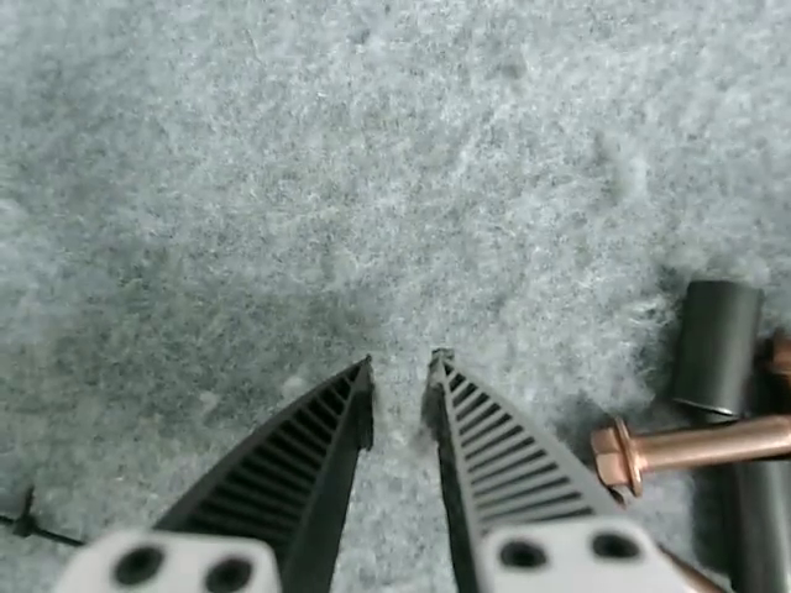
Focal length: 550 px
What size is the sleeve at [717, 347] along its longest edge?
Approximately 3cm.
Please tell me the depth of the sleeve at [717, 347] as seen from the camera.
Approximately 14cm.
